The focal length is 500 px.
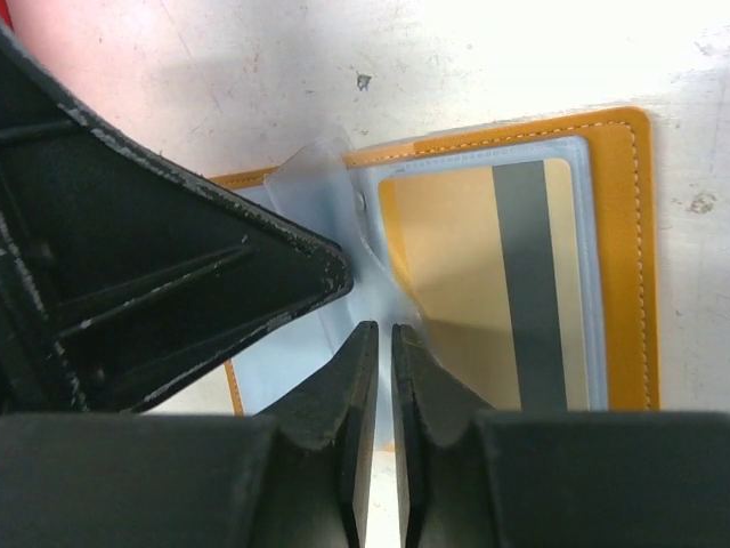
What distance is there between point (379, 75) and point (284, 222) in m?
0.050

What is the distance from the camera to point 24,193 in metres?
0.101

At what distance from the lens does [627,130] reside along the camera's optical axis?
4.24 inches

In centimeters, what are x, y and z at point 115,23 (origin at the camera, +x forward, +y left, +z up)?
(19.6, 9.7, 9.7)

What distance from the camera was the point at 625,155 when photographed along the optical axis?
0.359 ft

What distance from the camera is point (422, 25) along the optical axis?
0.428ft

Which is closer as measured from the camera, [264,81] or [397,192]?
[397,192]

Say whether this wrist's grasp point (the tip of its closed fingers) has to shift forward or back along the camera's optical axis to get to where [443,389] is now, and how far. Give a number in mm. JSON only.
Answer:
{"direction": "back", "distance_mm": 58}

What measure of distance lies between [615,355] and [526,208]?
0.145 ft

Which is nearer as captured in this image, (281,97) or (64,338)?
(64,338)

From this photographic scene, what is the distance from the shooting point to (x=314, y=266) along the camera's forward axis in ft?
0.474

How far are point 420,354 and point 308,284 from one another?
4.6 cm

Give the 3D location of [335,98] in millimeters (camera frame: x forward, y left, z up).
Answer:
(151, 9, 53)

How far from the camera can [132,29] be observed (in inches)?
7.54

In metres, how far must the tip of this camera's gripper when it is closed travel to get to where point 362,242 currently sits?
0.028

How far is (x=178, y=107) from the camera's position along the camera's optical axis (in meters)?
0.190

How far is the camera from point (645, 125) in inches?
4.19

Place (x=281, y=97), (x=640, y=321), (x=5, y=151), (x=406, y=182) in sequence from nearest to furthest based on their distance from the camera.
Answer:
1. (x=5, y=151)
2. (x=640, y=321)
3. (x=406, y=182)
4. (x=281, y=97)

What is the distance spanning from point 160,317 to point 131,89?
0.124 meters

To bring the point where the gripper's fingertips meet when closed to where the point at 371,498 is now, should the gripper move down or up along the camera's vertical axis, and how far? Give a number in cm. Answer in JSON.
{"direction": "down", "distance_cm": 7.0}

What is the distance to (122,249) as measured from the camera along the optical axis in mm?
114

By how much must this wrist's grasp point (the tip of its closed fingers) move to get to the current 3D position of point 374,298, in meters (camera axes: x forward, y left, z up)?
(0.005, 0.002, 0.010)

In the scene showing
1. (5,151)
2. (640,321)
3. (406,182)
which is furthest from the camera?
(406,182)

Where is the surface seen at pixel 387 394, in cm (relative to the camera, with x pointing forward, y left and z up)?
(16.5, -0.8, -4.0)

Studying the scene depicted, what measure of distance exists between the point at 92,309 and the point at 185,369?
0.025m

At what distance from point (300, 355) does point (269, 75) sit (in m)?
0.097

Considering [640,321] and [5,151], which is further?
[640,321]
